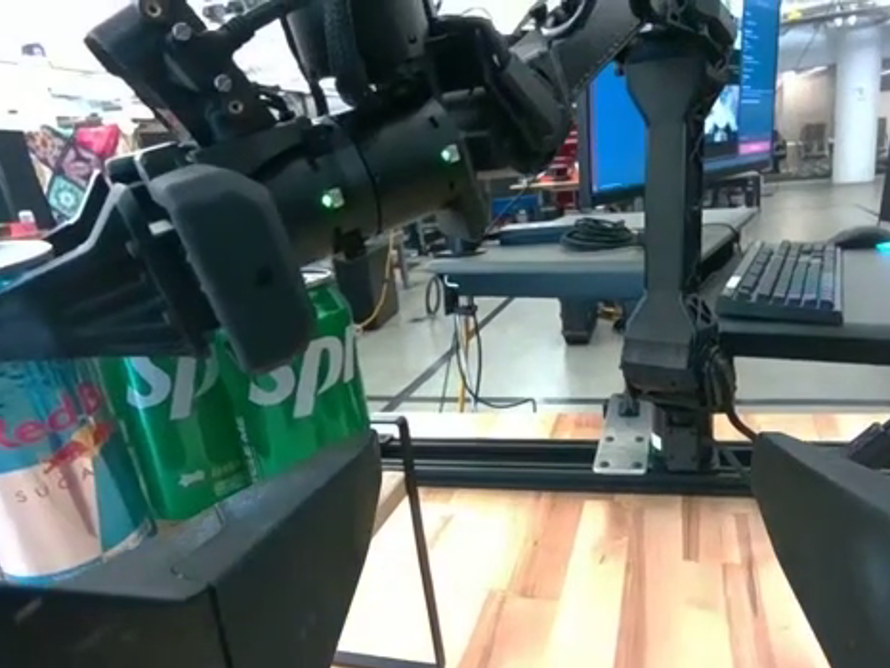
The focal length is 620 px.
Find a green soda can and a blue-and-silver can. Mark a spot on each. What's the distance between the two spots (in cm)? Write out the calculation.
Green soda can: at (249, 413), depth ≈ 28.1 cm
Blue-and-silver can: at (0, 449), depth ≈ 21.5 cm
Difference across the image ≈ 6.1 cm
Depth difference = 28.1 - 21.5 = 6.6 cm
Straight-line distance = sqrt(difference across the image^2 + depth difference^2) = sqrt(6.1^2 + 6.6^2) = 9.0 cm
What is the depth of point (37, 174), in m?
4.17
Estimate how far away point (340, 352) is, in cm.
29.5
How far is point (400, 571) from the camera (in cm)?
50.5
